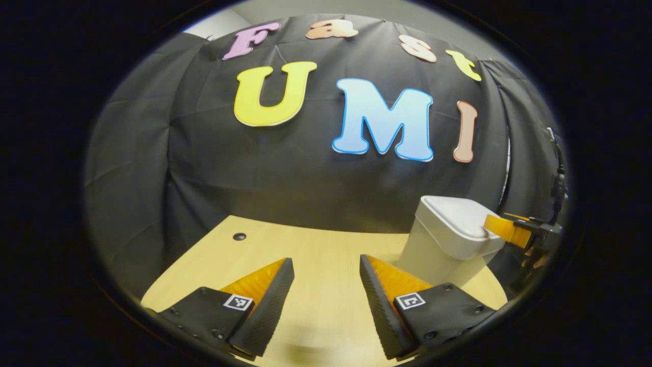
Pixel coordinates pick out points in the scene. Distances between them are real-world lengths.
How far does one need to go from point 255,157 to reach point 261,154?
0.030 metres

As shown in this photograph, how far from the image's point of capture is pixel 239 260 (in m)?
0.439

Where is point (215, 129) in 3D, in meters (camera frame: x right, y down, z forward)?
(-0.476, -0.292, 0.538)

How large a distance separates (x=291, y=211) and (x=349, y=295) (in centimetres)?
43.0

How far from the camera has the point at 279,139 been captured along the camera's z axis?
0.560m

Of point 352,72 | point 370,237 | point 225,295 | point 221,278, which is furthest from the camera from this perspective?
point 370,237

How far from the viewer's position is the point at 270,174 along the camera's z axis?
23.80 inches

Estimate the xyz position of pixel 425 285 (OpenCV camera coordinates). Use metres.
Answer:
(0.067, 0.074, 0.076)

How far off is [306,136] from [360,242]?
0.509m

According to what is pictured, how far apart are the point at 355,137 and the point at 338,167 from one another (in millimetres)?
137

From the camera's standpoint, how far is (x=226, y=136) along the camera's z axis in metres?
0.552

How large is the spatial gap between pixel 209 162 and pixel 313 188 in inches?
19.39

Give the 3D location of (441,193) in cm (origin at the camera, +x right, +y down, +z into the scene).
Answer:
(48.9, 2.3, 57.0)

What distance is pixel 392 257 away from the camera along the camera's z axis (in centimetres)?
52.9

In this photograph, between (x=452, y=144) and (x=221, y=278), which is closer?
(x=221, y=278)

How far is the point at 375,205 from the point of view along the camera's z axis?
64.0cm

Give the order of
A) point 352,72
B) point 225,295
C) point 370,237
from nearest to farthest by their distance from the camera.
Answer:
point 225,295, point 352,72, point 370,237

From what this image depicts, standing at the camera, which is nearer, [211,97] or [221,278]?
[221,278]

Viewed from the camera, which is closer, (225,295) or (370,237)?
(225,295)

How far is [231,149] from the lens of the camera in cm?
57.1

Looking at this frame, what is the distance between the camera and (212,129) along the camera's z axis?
1.767 ft

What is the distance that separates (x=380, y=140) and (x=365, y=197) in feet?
0.823

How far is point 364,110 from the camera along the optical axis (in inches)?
20.19
